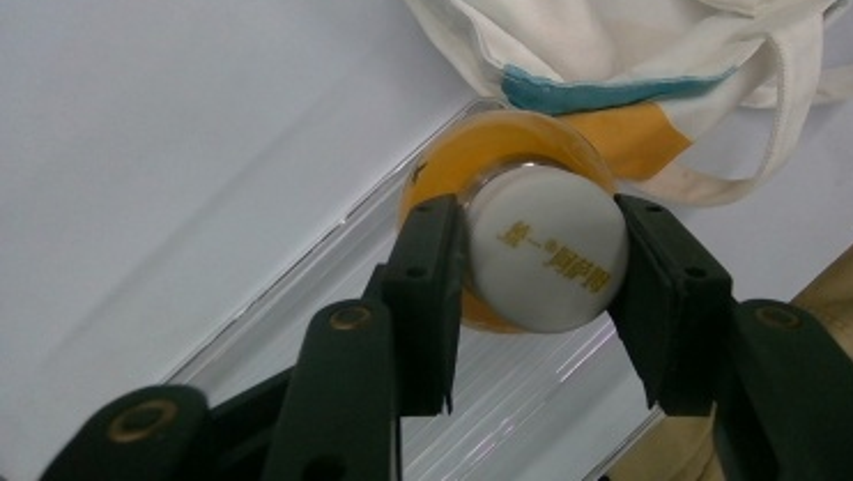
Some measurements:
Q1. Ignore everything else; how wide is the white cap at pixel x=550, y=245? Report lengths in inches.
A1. About 1.2in, judging by the image.

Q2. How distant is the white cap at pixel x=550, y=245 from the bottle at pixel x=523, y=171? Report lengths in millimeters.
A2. About 15mm, straight-line.

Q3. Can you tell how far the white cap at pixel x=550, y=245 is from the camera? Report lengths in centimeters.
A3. Its depth is about 9.2cm.

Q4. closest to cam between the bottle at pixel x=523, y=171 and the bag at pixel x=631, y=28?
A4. The nearer one is the bottle.

